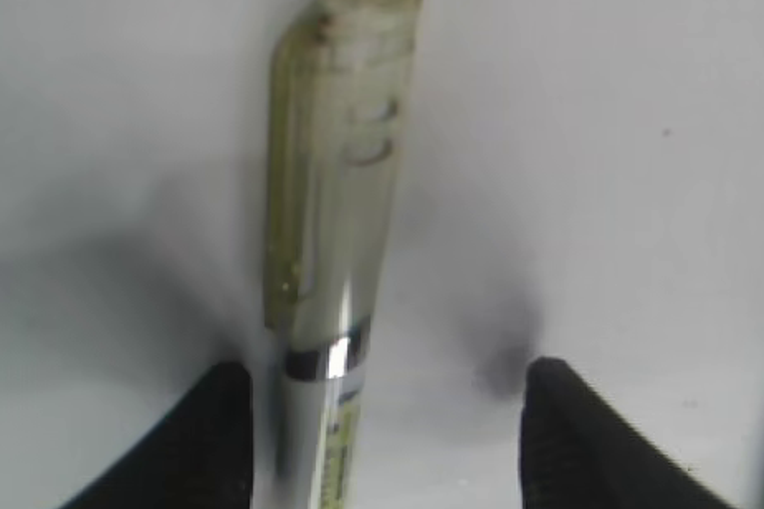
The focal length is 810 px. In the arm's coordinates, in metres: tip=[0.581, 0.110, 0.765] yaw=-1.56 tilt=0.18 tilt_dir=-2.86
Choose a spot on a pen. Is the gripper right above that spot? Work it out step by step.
Pen: pixel (343, 58)
Spot straight below the gripper: (384, 402)
Gap right in the image ≈ -0.005 m
Gap up in the image ≈ 0.058 m
Image right, in the arm's axes = (cos(yaw), sin(yaw)) = (cos(-1.56), sin(-1.56)) = (0.011, -1.000)
Image up, in the arm's axes = (-sin(yaw), cos(yaw)) = (1.000, 0.011)
Move = gap right × image right + gap up × image up = -0.005 × (0.011, -1.000) + 0.058 × (1.000, 0.011) = (0.058, 0.006) m
New position = tip + move = (0.581, 0.110) + (0.058, 0.006) = (0.639, 0.116) m
Length of the move = √(0.058² + 0.006²) = 0.058 m
Lined up (within 0.02 m)? 0.058 ≥ 0.02, so no
